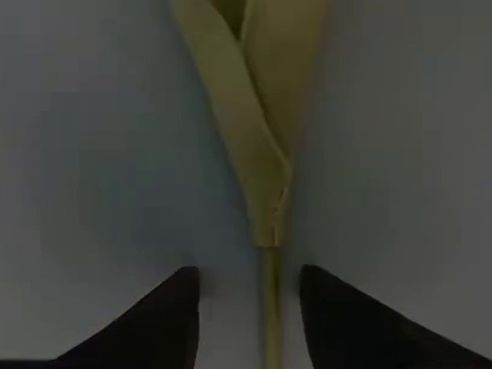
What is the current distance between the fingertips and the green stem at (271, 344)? 19mm
